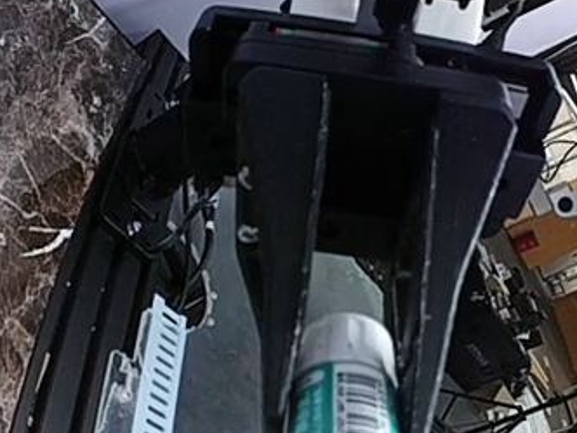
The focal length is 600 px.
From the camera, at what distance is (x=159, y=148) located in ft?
1.63

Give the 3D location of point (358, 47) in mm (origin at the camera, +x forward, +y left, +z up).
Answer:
(150, -18, 44)

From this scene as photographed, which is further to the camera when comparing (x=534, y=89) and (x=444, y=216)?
(x=534, y=89)

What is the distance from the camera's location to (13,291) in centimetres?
35.2

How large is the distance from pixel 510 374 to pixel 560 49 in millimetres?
3567

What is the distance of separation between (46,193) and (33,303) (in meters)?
0.09

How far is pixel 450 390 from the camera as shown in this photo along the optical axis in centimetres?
354.2

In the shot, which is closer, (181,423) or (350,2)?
(350,2)

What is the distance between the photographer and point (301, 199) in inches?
4.96

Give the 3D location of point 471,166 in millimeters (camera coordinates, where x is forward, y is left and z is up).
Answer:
(130, -41, 11)

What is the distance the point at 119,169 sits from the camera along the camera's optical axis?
1.597ft

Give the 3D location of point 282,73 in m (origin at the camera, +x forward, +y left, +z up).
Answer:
(0.138, 0.002, 0.033)

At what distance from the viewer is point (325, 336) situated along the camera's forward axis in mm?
124

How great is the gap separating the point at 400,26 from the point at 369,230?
6.1 centimetres

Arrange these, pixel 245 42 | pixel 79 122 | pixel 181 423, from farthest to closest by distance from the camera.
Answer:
pixel 79 122 → pixel 181 423 → pixel 245 42

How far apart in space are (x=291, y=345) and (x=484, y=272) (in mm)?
3685

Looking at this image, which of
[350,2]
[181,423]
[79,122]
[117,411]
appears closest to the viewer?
[350,2]

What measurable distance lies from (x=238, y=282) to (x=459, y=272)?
486 mm

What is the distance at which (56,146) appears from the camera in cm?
44.5

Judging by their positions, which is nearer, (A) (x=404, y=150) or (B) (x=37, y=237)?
(A) (x=404, y=150)

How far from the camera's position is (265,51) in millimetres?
143

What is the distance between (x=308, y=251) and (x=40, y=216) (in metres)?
0.33

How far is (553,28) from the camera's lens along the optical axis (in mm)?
657
